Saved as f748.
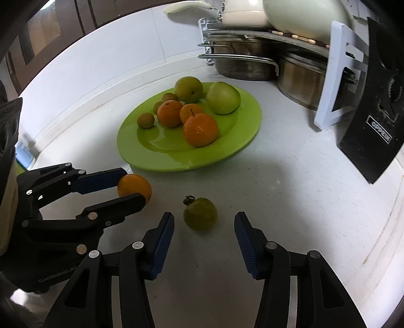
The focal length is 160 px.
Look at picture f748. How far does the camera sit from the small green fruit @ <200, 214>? about 11.9 centimetres
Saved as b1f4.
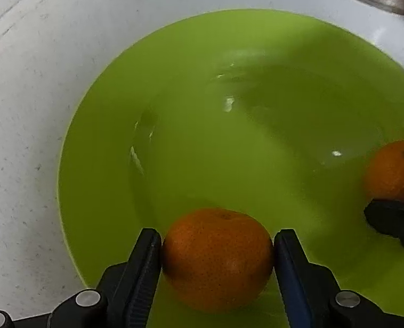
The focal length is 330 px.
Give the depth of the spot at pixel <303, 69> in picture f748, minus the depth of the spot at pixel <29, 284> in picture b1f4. 3.1 centimetres
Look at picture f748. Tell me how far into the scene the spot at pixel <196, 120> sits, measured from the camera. about 16.3 centimetres
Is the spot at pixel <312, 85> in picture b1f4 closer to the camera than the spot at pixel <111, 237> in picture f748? no
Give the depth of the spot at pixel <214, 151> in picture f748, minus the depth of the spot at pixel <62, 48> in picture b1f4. -6.1 centimetres
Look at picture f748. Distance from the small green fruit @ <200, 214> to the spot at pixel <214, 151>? about 7.2 centimetres
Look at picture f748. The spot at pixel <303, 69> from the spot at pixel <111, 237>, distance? about 36.0 centimetres
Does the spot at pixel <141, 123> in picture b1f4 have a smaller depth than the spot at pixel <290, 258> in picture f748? no
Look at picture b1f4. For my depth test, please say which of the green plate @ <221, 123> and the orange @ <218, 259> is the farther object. the green plate
